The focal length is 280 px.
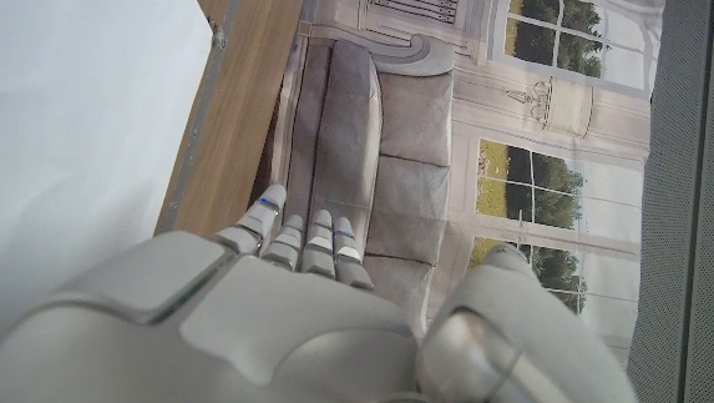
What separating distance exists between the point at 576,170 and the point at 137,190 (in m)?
0.782

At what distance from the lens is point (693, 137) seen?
103.8 cm

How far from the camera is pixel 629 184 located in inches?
24.48

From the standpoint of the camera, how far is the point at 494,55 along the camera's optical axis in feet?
2.031

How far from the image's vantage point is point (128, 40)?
16.9cm

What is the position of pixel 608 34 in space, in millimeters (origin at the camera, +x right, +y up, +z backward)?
(613, 374, -655)

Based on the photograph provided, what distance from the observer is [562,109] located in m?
0.633

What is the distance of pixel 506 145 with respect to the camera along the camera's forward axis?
60.0 centimetres

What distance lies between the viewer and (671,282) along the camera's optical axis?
41.07 inches

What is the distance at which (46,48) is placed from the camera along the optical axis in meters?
0.127

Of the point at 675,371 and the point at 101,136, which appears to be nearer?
the point at 101,136

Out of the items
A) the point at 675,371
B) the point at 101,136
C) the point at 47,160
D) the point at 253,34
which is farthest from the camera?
the point at 675,371

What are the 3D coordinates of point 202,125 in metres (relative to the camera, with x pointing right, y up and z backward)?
(-0.150, 0.068, -0.281)

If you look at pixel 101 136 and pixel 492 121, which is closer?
pixel 101 136

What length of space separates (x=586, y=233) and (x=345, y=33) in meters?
0.658

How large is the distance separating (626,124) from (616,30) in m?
0.213

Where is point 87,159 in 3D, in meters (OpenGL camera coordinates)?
(-0.146, 0.021, -0.159)

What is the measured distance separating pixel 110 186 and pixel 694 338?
5.480 ft

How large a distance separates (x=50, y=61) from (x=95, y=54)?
0.024 m

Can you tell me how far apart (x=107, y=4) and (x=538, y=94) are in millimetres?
740

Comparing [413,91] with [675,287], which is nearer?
[413,91]

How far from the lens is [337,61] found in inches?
22.46

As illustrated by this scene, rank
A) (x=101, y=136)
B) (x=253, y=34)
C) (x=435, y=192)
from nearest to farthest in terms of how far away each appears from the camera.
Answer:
(x=101, y=136) < (x=253, y=34) < (x=435, y=192)
